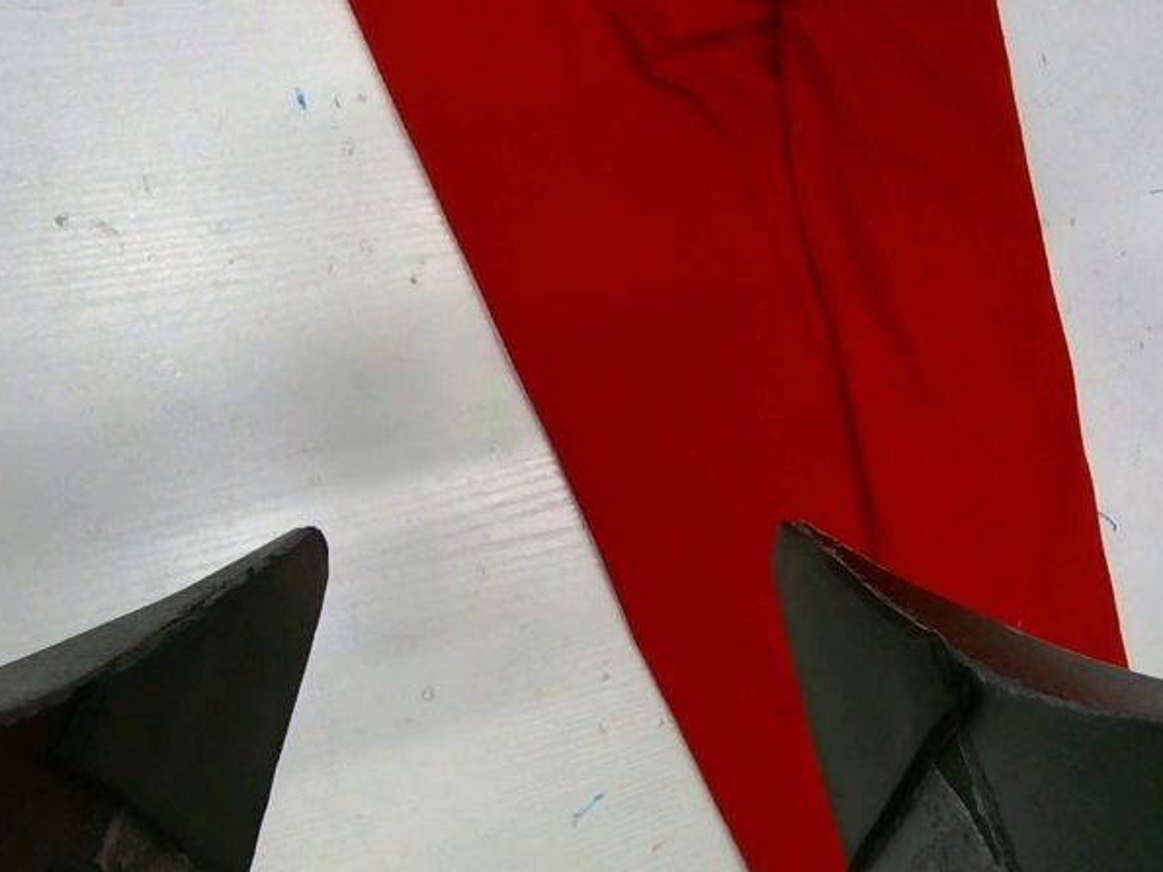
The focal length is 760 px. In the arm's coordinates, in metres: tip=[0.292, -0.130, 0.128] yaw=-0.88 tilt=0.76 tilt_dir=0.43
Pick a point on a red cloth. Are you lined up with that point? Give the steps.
Red cloth: at (726, 167)
Where the gripper would land, going straight down: (481, 441)
Offset right in the image ~ 0.087 m
Offset up in the image ~ 0.096 m
Image right, in the arm's axes = (cos(yaw), sin(yaw)) = (cos(-0.88), sin(-0.88)) = (0.637, -0.771)
Image up, in the arm's axes = (-sin(yaw), cos(yaw)) = (0.771, 0.637)
Move = offset right * image right + offset up * image up = 0.087 * (0.637, -0.771) + 0.096 * (0.771, 0.637) = (0.129, -0.006) m
Target = tip + move = (0.292, -0.130) + (0.129, -0.006) = (0.421, -0.136) m
Distance to move = sqrt(0.129**2 + (-0.006)**2) = 0.129 m
Lined up (within 0.02 m)? 0.129 >= 0.02, so no
